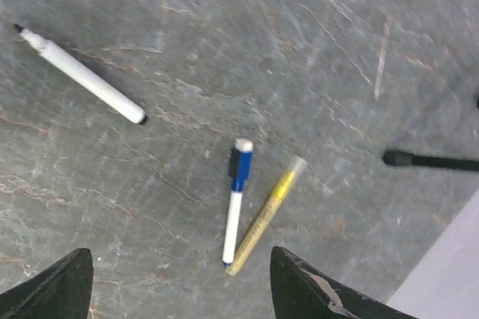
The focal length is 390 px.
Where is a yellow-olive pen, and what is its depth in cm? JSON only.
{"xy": [265, 213], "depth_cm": 33.6}
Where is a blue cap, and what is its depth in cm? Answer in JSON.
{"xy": [241, 170], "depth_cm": 29.4}
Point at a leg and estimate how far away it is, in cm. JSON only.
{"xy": [471, 163], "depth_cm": 36.2}
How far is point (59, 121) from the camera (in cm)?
22.0
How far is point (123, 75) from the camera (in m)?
0.227
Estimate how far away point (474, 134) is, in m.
0.492
